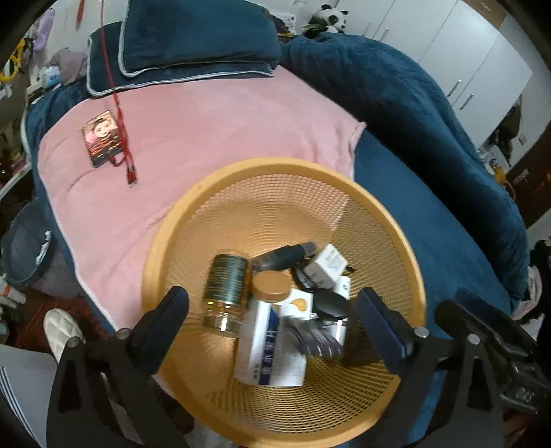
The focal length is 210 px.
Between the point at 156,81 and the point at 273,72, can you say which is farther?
the point at 273,72

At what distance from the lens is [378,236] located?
9.34 inches

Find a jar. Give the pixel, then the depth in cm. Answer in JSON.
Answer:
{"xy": [226, 286], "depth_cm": 18.9}

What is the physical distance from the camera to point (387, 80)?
1.642 ft

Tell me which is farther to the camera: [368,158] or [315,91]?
[315,91]

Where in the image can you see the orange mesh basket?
[165,241]

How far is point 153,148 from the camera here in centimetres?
28.9

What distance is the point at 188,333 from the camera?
0.508 ft

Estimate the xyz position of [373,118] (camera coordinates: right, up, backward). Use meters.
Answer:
(0.331, 0.379, -0.584)

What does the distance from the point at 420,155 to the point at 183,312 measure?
0.737m

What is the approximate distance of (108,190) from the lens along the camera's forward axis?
22.8cm

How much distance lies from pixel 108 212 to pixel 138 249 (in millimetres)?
75

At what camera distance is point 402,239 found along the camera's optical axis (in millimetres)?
214

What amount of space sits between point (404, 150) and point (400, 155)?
0.031 metres

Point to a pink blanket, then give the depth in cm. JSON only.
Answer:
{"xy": [206, 120], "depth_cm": 36.5}

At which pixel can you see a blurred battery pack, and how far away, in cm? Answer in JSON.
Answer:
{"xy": [311, 336], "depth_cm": 17.2}

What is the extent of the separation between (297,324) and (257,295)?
0.047m

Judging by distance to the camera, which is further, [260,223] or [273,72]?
[273,72]

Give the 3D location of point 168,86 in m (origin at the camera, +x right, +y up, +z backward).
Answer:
(-0.266, 0.361, -0.390)

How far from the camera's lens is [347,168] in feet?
1.415

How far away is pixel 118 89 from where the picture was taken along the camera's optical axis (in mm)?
306
